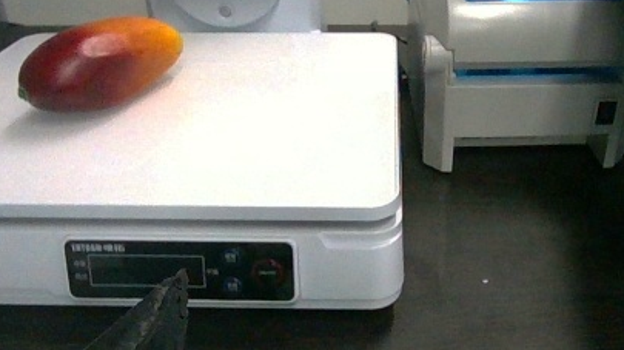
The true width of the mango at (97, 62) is 0.059 m.
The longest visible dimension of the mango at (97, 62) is 0.112 m.
